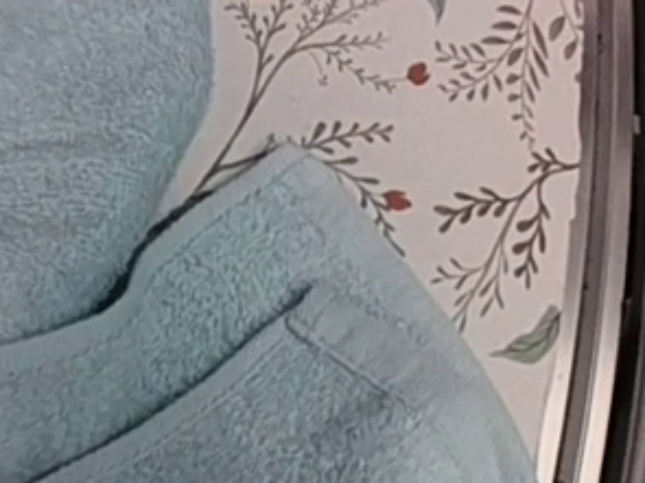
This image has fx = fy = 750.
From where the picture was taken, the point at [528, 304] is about 210 mm away.
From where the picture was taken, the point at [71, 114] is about 184 mm away.
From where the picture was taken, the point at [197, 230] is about 186 mm away.
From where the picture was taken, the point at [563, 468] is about 200 mm away.
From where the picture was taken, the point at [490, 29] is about 239 mm away.
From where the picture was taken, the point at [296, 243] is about 193 mm away.
